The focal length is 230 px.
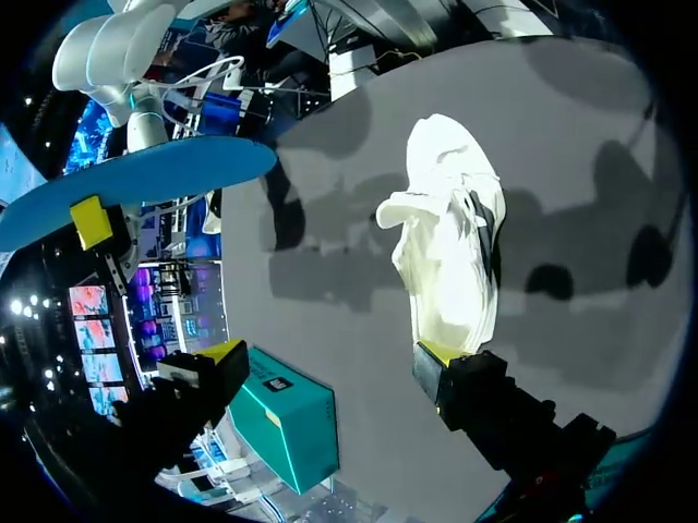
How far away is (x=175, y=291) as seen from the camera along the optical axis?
4583mm

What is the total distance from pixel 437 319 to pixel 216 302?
181.00 inches

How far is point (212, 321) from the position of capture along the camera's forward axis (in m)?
4.095

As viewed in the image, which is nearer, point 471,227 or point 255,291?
point 471,227

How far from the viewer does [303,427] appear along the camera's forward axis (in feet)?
1.205

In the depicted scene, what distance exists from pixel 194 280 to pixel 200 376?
203.61 inches

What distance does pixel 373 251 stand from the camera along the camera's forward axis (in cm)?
35.8

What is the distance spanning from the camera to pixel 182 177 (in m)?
0.131

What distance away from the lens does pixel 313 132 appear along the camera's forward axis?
44.4 centimetres

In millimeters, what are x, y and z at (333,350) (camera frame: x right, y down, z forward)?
(-16, 175, 428)

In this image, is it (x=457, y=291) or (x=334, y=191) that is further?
(x=334, y=191)

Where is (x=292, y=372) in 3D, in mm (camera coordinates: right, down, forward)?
(-121, 276, 518)

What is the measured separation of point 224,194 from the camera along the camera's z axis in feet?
2.746

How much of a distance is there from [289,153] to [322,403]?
569 mm

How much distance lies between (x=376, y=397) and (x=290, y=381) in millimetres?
216

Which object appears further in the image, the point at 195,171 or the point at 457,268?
the point at 457,268

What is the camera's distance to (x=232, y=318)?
0.799 meters

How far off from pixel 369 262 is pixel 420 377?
0.895 feet

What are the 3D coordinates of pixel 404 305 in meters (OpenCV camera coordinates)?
(0.091, 0.065, 0.324)

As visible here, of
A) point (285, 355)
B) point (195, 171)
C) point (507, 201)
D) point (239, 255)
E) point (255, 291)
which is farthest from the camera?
point (239, 255)

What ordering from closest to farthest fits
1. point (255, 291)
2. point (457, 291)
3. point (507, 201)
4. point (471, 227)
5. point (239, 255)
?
point (471, 227), point (457, 291), point (507, 201), point (255, 291), point (239, 255)

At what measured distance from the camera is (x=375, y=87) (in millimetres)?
329

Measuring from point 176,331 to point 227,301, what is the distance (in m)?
5.720
